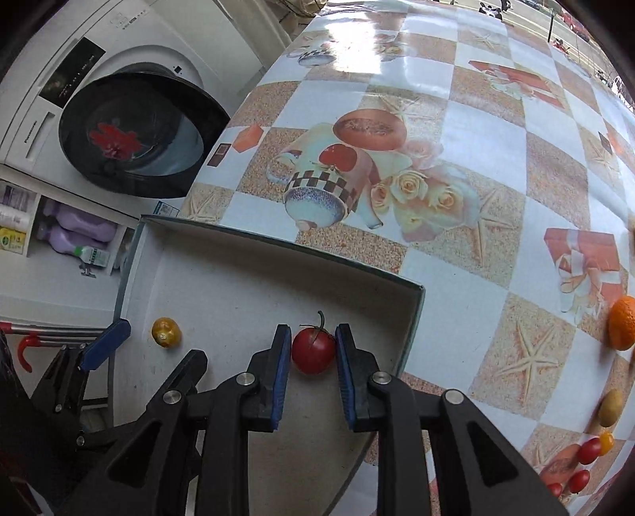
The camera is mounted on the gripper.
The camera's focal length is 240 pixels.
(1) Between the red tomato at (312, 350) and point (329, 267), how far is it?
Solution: Approximately 0.042 meters.
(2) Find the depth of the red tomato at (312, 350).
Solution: Depth: 0.113 meters.
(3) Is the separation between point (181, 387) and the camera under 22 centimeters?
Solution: Yes.
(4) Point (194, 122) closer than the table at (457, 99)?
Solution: No.
